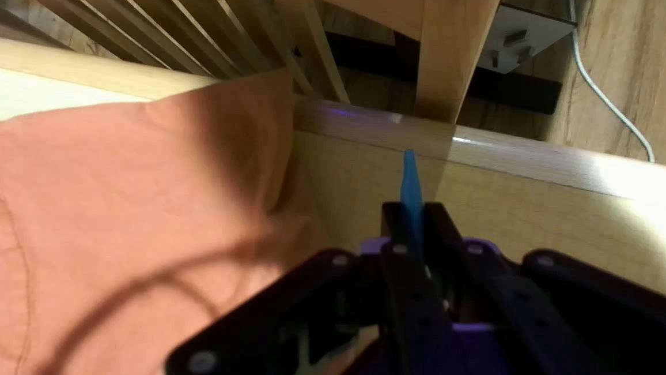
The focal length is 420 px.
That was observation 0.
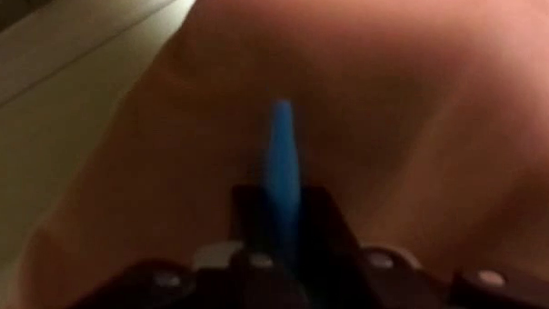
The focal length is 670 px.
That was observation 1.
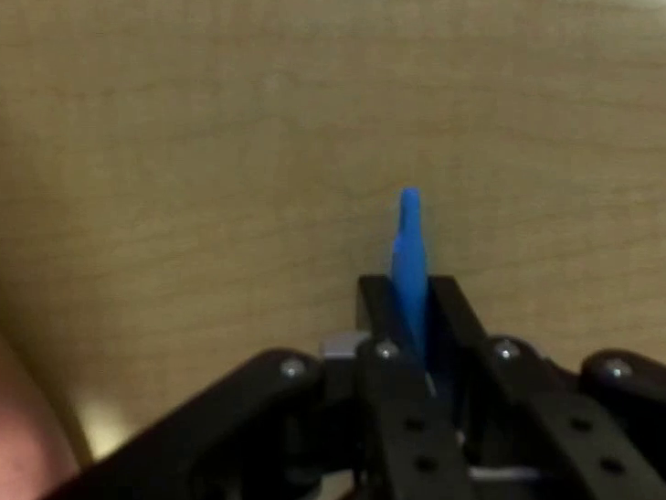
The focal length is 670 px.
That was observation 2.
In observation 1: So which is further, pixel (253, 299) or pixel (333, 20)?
Pixel (333, 20)

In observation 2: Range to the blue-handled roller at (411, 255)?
0.165 m

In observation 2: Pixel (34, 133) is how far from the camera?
0.179 m

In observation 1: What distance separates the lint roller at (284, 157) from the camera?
0.160 m

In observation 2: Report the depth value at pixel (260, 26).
0.174 m

